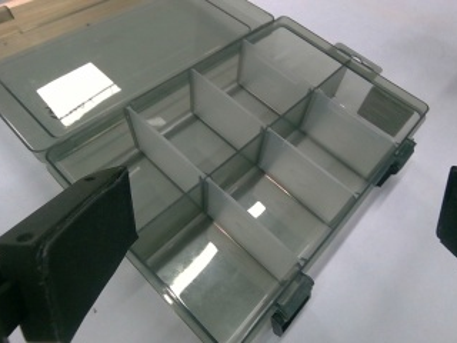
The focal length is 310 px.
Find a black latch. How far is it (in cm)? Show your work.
Pixel: (293, 299)
Endpoints: (273, 327), (309, 277)
Size in pixels = sqrt((309 - 273)^2 + (327 - 277)^2) = 62 px
Actual size ≈ 2.9 cm
Distance from the camera = focal length * actual size / size in pixels = 310 * 2.9 / 62 = 14.5 cm
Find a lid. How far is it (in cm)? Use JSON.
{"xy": [57, 70], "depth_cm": 23.5}
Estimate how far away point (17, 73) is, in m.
0.23
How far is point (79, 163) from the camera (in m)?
0.20
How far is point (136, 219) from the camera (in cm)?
18.3
